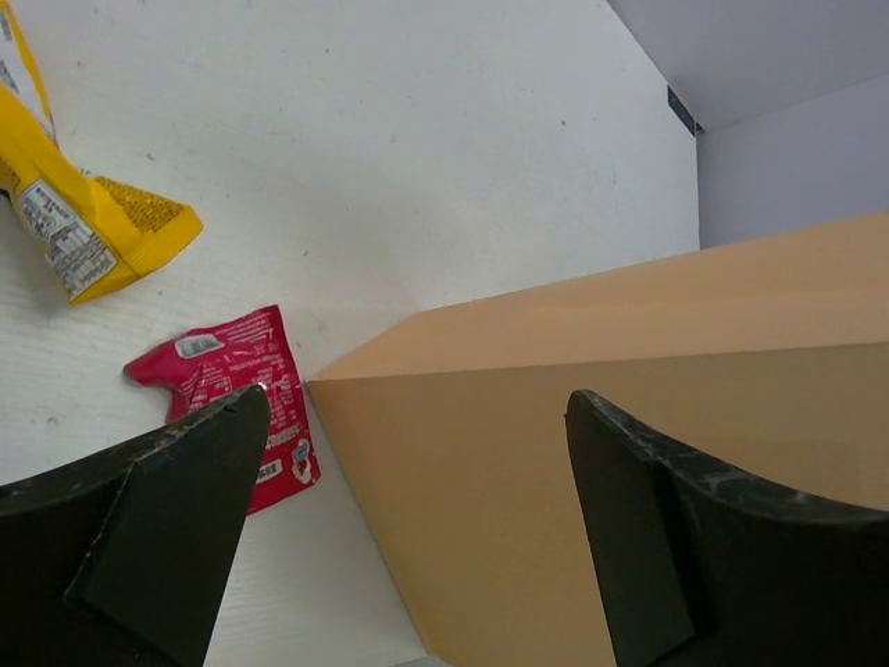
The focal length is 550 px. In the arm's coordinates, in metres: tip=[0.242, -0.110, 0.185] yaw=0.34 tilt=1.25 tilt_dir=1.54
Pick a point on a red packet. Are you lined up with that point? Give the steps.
Red packet: at (209, 361)
Where the gripper would land if it went straight down: (169, 419)
Error right in the picture ~ 0.011 m
Error up in the picture ~ 0.027 m
Picture right, in the arm's axes = (cos(yaw), sin(yaw)) = (cos(0.34), sin(0.34)) = (0.943, 0.333)
Picture up, in the arm's axes = (-sin(yaw), cos(yaw)) = (-0.333, 0.943)
Move = error right * picture right + error up * picture up = 0.011 * (0.943, 0.333) + 0.027 * (-0.333, 0.943) = (0.001, 0.029) m
New position = tip + move = (0.242, -0.110) + (0.001, 0.029) = (0.243, -0.081) m
Length of the move = sqrt(0.001**2 + 0.029**2) = 0.029 m
Lined up (within 0.02 m)? 0.029 >= 0.02, so no
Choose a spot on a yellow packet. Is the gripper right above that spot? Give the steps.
Yellow packet: at (106, 232)
Where the gripper would land if it went straight down: (169, 419)
Error right in the picture ~ -0.048 m
Error up in the picture ~ 0.069 m
Picture right, in the arm's axes = (cos(yaw), sin(yaw)) = (cos(0.34), sin(0.34)) = (0.943, 0.333)
Picture up, in the arm's axes = (-sin(yaw), cos(yaw)) = (-0.333, 0.943)
Move = error right * picture right + error up * picture up = -0.048 * (0.943, 0.333) + 0.069 * (-0.333, 0.943) = (-0.068, 0.049) m
New position = tip + move = (0.242, -0.110) + (-0.068, 0.049) = (0.174, -0.061) m
Length of the move = sqrt((-0.068)**2 + 0.049**2) = 0.084 m
Lined up (within 0.02 m)? 0.084 >= 0.02, so no
